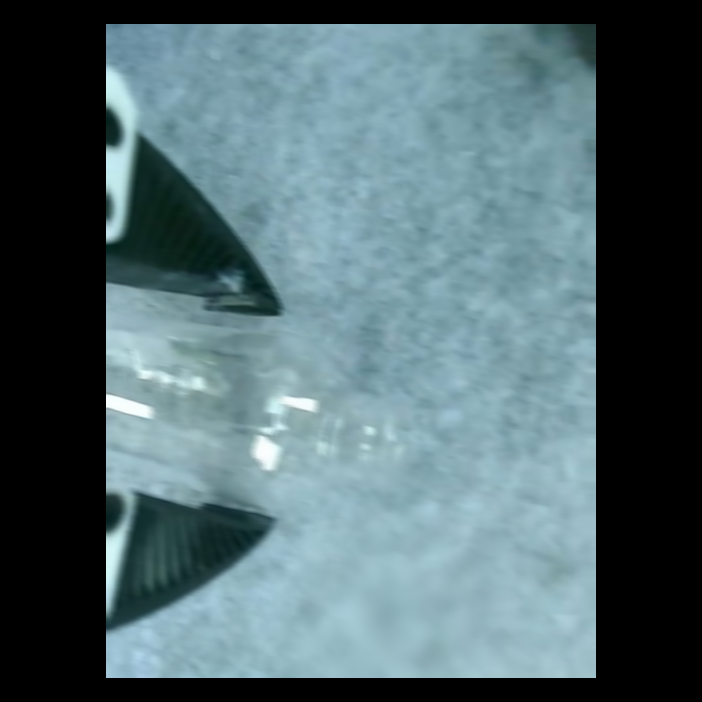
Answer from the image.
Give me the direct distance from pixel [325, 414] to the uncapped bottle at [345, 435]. 0.8 cm
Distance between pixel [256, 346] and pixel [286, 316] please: 1.3 cm
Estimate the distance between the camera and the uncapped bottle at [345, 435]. 12.5 cm
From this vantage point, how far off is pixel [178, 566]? 8.7 cm
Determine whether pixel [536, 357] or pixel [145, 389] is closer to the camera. Pixel [536, 357]
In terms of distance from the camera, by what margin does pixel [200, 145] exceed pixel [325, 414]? 3.5 cm
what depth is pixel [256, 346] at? 13.3 cm
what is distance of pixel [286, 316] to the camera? 13.8 cm
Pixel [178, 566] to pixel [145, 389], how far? 7.7 cm
